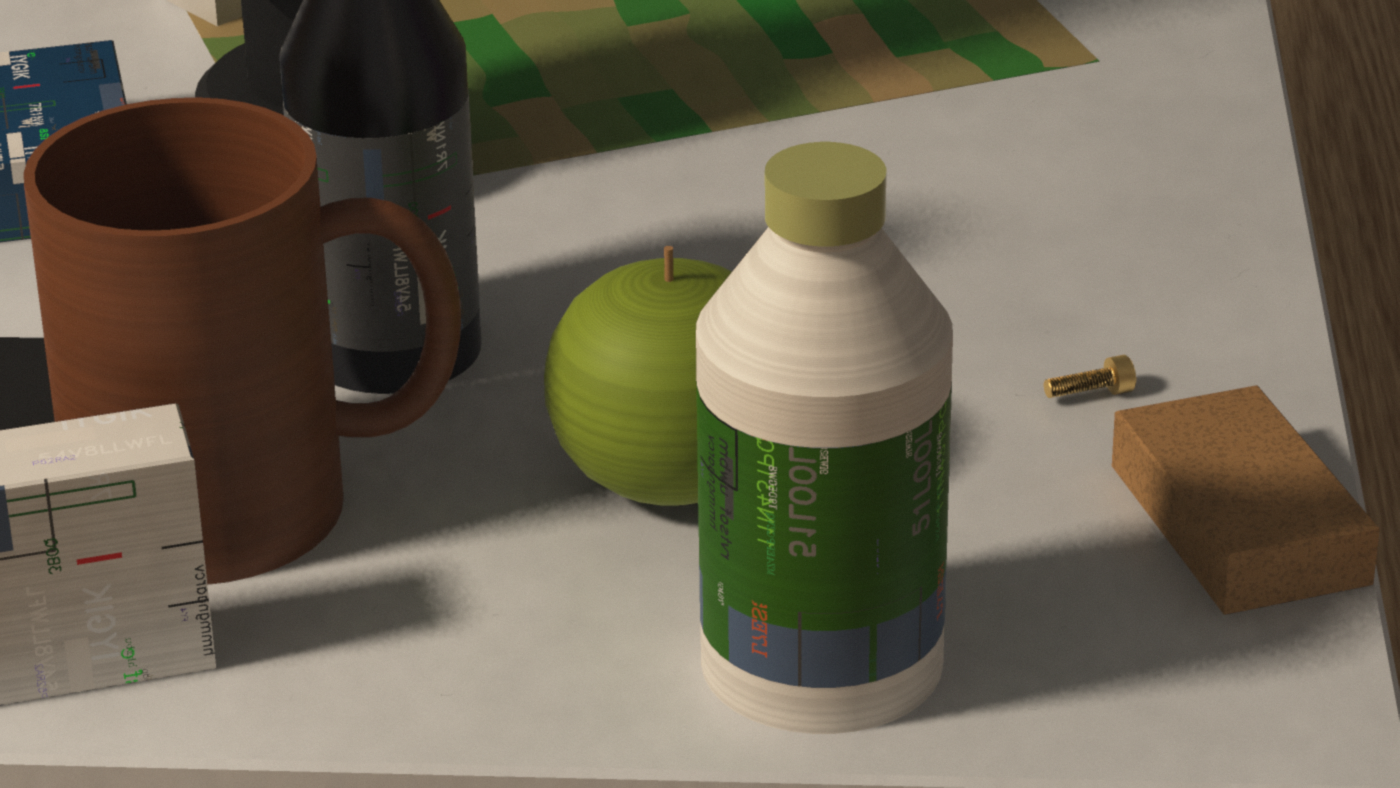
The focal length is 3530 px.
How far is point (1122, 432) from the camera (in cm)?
101.0
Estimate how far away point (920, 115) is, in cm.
121.1
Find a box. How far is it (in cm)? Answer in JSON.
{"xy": [1244, 499], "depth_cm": 97.2}
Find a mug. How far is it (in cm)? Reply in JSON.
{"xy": [219, 307], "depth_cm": 93.5}
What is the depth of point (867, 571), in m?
0.893
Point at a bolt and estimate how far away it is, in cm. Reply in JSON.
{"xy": [1107, 376], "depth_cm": 105.2}
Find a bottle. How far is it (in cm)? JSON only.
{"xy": [823, 459], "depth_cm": 87.3}
